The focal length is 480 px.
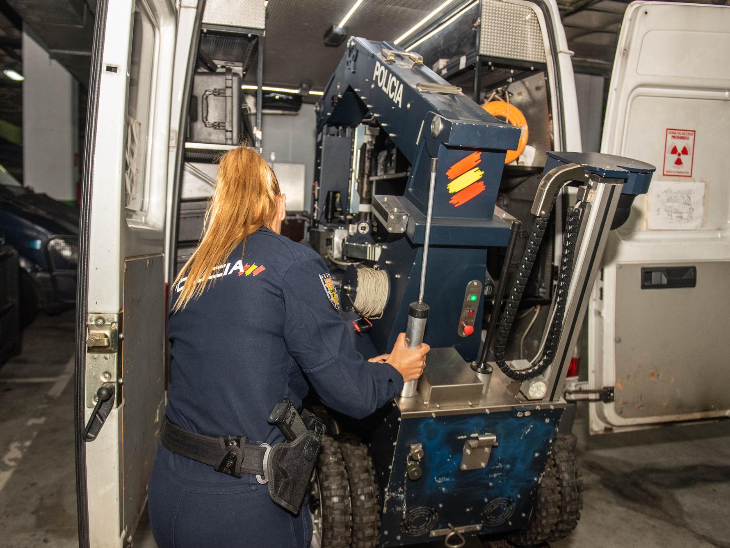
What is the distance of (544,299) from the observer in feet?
10.3

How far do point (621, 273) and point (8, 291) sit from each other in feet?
18.3

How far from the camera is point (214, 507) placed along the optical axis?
1468 millimetres

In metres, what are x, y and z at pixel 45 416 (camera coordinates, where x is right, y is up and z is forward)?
(-2.90, -1.29, 4.31)

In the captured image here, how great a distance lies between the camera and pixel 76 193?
8.76m

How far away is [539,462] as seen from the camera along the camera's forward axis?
215 cm

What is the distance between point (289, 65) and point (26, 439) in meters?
4.31

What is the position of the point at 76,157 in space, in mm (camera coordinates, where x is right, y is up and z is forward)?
(-6258, 2538, 10320)

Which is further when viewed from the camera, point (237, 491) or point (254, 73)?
point (254, 73)

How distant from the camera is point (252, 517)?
4.87 ft

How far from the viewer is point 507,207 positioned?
3427mm

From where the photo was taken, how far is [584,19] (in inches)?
250

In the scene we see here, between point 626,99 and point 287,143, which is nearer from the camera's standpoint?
point 626,99

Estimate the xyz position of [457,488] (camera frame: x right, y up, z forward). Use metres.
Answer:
(0.40, -0.94, 2.11)

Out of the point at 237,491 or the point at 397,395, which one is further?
the point at 397,395

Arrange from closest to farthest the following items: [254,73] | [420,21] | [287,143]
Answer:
[420,21], [254,73], [287,143]

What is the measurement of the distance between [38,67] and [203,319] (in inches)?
364

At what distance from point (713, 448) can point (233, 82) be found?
5.06 meters

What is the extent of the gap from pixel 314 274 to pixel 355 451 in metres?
1.12

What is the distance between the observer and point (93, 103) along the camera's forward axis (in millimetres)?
1465

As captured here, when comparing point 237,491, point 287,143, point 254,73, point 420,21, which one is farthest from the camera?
point 287,143

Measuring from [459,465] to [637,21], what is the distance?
8.86 feet

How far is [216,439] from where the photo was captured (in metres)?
1.50
